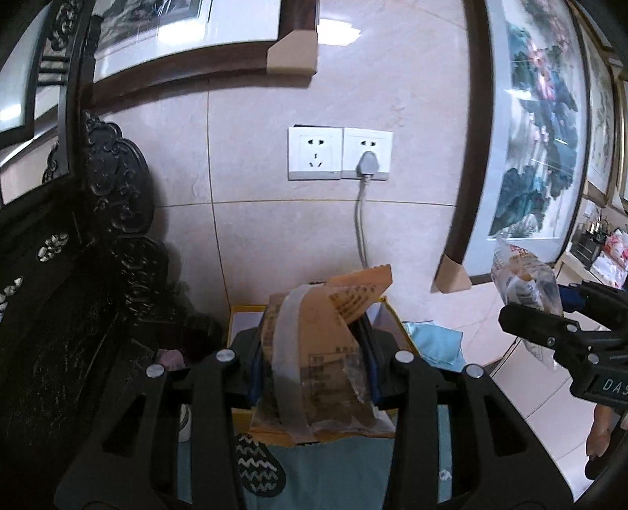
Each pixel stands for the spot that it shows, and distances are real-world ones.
The distance of point <377, 68> from point <252, 212> is about 0.324 m.
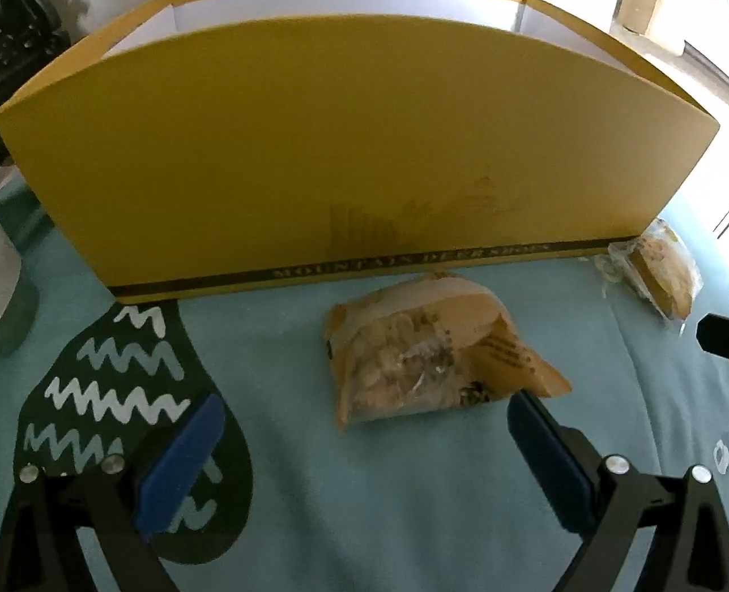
The distance of point <604, 177> from point <179, 101> is about 0.169 m.
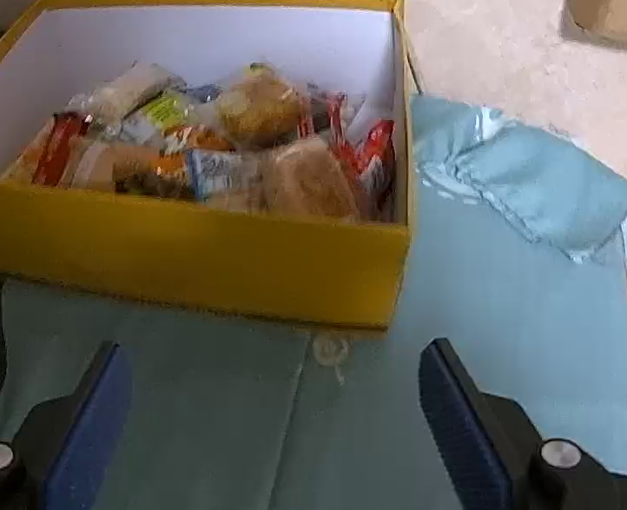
The distance of point <178, 306> from point <588, 248> is about 0.309 m.
